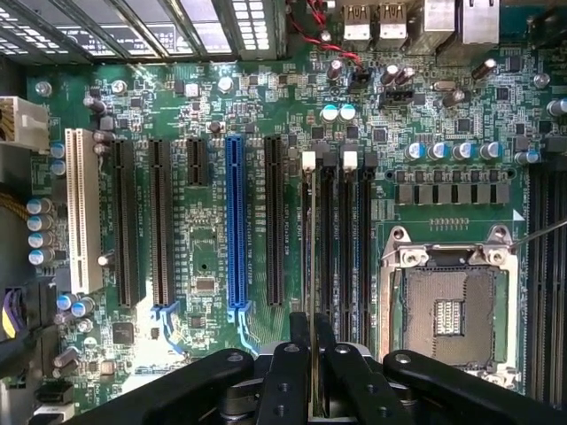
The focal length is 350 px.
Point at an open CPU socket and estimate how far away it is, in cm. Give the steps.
Pixel: (447, 314)
Edge pixels: (379, 306), (517, 306)
Apparent size = 517 − 379 = 138 px
Real size ≈ 7.6 cm
Depth = focal length × real size ÷ apparent size = 350 × 7.6 ÷ 138 = 19.3 cm
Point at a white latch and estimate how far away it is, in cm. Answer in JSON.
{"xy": [307, 160], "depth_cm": 17.1}
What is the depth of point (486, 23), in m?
0.156
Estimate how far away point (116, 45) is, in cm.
17.0
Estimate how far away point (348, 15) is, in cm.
16.9
